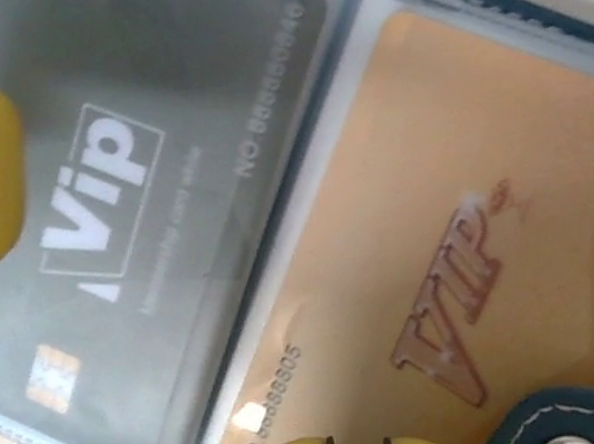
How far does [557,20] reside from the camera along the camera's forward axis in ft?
0.298

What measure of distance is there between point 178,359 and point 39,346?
2.6 centimetres

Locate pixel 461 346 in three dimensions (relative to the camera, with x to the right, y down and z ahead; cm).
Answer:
(2.5, 1.9, 9.0)

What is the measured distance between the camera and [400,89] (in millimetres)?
89

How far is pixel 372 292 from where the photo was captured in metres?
0.093

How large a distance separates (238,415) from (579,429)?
0.172 feet

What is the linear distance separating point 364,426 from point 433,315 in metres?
0.021

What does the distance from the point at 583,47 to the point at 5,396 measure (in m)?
0.113

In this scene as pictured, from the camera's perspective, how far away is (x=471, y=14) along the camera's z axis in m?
0.090

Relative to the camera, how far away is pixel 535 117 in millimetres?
85

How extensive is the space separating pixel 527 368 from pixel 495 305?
0.035 ft

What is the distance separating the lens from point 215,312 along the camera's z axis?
0.326 ft

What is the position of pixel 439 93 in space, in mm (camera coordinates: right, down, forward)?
(21, -19, 88)

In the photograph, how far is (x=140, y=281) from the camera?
0.338 feet

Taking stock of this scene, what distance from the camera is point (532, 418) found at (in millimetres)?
83

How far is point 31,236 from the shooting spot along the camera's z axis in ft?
0.355

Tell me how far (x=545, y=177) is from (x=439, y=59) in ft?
0.075

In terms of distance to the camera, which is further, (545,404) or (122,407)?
(122,407)

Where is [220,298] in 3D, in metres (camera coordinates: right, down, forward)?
(-0.012, 0.012, 0.099)

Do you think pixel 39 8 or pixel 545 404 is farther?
pixel 39 8
